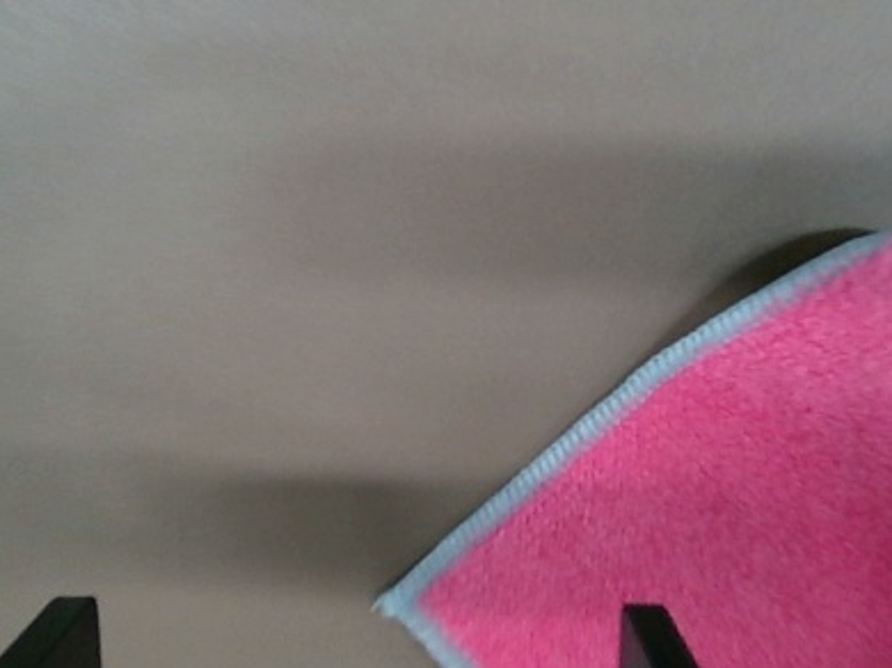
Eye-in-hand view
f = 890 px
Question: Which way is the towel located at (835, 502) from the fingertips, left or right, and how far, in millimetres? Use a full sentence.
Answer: The lateral move that lines the hand up with the towel located at (835, 502) is 109 millimetres right.

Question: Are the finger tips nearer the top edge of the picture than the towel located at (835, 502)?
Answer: No.

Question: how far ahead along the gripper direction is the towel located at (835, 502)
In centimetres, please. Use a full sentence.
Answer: Only counting the approach direction, the towel located at (835, 502) is forward of the fingertip plane by 4.6 centimetres.

